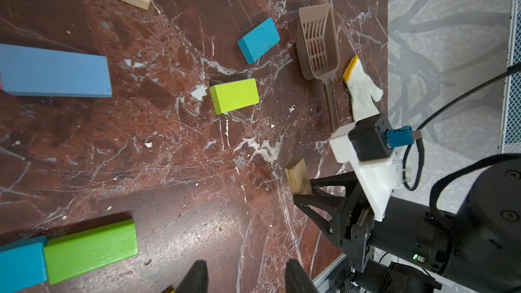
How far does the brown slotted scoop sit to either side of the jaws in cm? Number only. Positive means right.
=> 12.4
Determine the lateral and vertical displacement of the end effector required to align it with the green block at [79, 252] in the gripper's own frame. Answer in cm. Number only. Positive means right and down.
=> (-13.6, 4.5)
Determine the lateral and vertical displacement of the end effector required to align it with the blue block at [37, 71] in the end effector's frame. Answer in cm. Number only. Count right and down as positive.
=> (-15.0, -8.0)
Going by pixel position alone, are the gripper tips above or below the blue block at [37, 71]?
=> below
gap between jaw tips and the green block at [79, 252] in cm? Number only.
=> 15.1
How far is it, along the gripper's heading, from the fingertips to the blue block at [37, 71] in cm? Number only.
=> 8.7
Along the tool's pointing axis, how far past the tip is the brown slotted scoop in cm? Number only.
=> 33.0
